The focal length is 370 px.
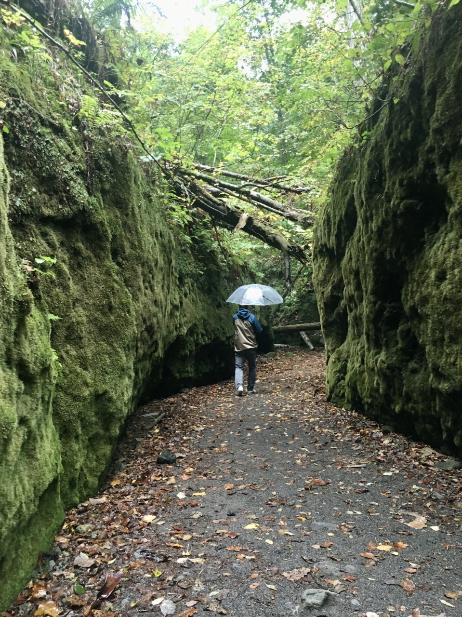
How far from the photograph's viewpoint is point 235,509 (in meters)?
4.14

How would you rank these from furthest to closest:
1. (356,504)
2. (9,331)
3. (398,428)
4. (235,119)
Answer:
(235,119) > (398,428) > (356,504) > (9,331)

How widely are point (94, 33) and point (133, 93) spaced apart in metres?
1.42

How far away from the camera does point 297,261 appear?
16891 millimetres

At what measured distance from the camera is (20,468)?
2.82 metres

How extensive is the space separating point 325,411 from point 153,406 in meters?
3.93

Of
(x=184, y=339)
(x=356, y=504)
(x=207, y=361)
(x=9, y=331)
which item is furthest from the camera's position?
(x=207, y=361)

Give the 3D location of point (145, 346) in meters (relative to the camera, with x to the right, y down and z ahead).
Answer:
(-1.49, 0.66, 6.52)

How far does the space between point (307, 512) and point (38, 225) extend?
435 cm

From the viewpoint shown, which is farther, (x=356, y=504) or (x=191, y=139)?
(x=191, y=139)

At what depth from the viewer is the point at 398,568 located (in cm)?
298

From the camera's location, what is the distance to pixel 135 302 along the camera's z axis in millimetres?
6023

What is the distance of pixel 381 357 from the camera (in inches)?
239

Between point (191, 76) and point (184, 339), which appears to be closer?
point (184, 339)

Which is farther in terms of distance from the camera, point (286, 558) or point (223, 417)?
point (223, 417)

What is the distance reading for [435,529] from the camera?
345 centimetres

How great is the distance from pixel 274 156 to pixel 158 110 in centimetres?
831

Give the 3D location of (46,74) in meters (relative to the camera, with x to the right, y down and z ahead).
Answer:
(-2.53, -3.20, 5.11)

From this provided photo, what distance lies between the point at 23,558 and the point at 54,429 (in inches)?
43.1

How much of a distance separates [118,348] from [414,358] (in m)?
4.24

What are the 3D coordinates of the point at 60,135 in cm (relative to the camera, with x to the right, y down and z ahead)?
(-222, -225, 486)

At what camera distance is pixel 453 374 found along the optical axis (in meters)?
4.34

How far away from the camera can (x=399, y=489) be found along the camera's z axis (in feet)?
14.0
